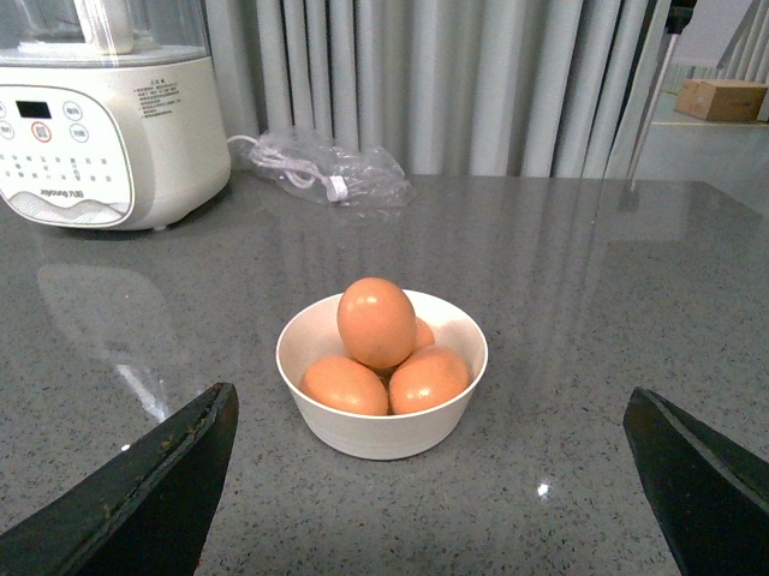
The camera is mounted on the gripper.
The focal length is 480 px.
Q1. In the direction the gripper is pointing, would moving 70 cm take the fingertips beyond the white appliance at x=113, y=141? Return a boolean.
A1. true

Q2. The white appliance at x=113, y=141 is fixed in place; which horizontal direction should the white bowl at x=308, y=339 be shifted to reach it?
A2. left

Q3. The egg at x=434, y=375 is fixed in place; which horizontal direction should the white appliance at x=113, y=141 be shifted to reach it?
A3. right

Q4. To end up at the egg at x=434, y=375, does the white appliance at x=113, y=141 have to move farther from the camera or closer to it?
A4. closer

